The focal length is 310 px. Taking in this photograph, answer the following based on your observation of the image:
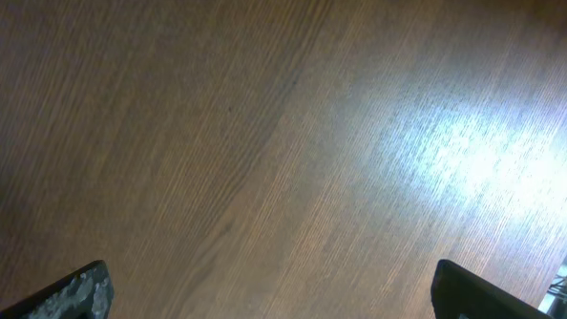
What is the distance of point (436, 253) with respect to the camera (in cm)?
34.6

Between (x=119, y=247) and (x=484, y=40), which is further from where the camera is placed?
(x=484, y=40)

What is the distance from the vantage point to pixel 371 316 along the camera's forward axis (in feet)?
1.12

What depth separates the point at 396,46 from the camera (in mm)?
314

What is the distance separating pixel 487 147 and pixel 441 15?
14.8 cm

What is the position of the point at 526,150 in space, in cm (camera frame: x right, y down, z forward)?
(26.9, -1.0, 34.9)

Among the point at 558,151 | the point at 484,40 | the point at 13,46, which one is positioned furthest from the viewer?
the point at 558,151

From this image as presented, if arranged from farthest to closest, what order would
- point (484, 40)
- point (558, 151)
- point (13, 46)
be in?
point (558, 151), point (484, 40), point (13, 46)

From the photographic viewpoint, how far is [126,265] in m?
0.30

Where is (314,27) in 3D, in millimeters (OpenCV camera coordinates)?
(29, -127, 300)

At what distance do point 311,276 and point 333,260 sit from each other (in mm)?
29

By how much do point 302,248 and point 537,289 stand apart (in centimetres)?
29.3

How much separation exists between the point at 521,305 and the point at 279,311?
11.64 inches

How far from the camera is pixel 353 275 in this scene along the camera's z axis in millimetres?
333

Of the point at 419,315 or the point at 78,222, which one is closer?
the point at 78,222

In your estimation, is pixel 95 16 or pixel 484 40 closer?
pixel 95 16

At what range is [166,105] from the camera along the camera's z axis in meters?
0.29

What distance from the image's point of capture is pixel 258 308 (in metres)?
0.32

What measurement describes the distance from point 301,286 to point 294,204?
8.8 cm

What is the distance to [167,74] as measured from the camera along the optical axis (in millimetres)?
284

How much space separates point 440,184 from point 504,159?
8.0 centimetres

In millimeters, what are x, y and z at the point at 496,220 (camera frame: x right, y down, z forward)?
(240, 68, 352)

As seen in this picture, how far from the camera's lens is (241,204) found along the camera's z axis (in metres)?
0.31
